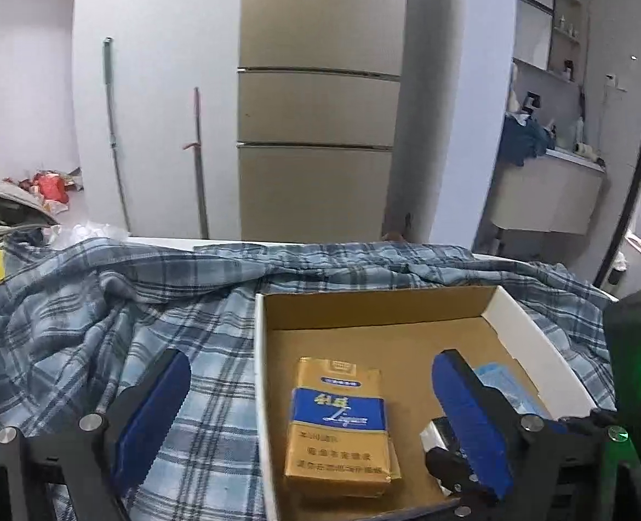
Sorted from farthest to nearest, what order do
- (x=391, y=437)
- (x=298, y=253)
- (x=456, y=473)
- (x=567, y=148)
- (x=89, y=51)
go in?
1. (x=567, y=148)
2. (x=89, y=51)
3. (x=298, y=253)
4. (x=391, y=437)
5. (x=456, y=473)

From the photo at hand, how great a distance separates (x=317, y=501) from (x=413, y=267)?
0.943 ft

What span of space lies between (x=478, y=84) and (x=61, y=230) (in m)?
1.336

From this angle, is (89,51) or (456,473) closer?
(456,473)

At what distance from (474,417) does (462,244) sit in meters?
1.487

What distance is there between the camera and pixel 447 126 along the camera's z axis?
46.38 inches

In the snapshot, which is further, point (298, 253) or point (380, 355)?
point (298, 253)

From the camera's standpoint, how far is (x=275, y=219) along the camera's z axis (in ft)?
3.893

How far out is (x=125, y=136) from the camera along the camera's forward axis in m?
1.378

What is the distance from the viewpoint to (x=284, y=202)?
115.4 centimetres

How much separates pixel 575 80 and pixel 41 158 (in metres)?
4.144

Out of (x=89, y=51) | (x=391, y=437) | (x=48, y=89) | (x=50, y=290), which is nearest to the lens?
(x=391, y=437)

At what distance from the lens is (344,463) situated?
14.6 centimetres

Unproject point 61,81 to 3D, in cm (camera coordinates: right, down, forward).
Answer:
(-238.8, -166.0, 208.6)

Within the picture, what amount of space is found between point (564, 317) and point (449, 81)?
111.9 cm

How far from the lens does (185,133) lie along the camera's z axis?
1.425 meters

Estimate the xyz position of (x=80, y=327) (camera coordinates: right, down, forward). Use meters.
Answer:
(-0.202, 0.057, 0.228)

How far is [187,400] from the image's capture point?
221 millimetres

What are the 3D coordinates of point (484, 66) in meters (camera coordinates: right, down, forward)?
(0.629, -0.737, 1.015)

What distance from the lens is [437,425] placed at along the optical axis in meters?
0.181

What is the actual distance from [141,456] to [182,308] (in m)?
0.261

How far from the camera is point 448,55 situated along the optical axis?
42.50 inches

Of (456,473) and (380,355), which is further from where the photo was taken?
(380,355)
